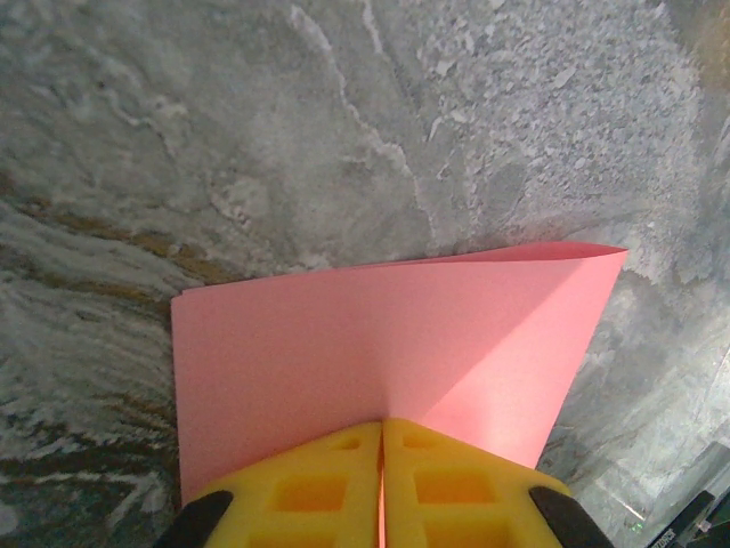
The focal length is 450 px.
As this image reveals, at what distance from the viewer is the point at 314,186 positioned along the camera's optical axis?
6.2 cm

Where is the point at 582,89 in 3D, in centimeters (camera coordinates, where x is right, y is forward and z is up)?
(4.1, 8.6, 3.6)

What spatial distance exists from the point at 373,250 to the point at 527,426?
0.258 feet

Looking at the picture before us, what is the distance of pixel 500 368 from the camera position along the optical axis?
102mm

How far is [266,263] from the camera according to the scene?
0.062 meters

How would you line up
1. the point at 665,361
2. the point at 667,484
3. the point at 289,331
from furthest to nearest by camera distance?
the point at 667,484 → the point at 665,361 → the point at 289,331

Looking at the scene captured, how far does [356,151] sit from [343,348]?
0.032 meters

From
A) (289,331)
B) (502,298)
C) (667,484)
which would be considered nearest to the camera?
(289,331)

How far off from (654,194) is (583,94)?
51mm

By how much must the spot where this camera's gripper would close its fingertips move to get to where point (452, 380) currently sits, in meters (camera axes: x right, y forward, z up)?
(0.016, 0.001, 0.013)

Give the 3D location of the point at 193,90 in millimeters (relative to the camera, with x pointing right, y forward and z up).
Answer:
(-19, 49, 20)

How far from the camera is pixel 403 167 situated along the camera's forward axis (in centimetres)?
6.9

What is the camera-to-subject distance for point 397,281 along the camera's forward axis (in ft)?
0.248

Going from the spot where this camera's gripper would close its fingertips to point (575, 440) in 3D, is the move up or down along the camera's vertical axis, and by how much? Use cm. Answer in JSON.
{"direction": "down", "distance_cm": 2.5}

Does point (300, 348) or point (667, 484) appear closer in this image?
point (300, 348)

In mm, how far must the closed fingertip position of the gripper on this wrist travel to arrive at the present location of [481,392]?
27

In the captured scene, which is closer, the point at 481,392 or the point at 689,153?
the point at 481,392

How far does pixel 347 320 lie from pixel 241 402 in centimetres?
2.1

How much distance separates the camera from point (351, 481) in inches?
2.64

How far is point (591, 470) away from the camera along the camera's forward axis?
0.621ft

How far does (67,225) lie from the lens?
4.7 centimetres

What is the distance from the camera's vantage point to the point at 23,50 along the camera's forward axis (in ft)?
0.131

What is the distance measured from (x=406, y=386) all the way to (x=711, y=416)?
12.10 inches

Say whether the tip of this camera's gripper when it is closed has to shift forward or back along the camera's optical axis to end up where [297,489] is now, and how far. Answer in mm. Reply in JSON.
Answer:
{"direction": "back", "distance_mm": 22}

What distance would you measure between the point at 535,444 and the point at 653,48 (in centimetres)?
10.5

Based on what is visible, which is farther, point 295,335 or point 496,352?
point 496,352

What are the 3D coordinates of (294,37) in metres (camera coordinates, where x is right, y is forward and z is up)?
(-0.009, 0.052, 0.028)
